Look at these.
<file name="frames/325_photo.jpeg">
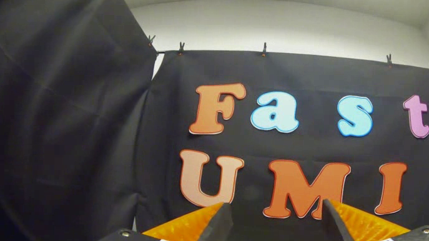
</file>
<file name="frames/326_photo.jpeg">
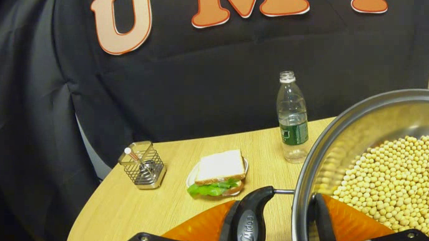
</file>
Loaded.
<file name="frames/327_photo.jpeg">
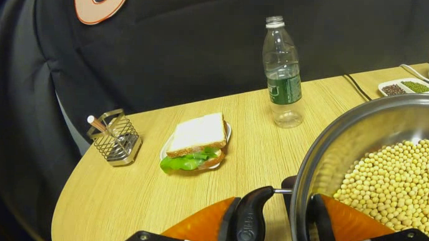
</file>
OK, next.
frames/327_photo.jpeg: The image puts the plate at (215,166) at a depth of 252 mm.
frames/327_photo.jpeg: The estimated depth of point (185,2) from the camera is 406 mm.
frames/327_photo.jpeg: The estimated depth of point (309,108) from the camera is 302 mm.
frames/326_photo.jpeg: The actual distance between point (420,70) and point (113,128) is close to 1007 mm.
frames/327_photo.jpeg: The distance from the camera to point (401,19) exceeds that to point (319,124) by 43 mm.
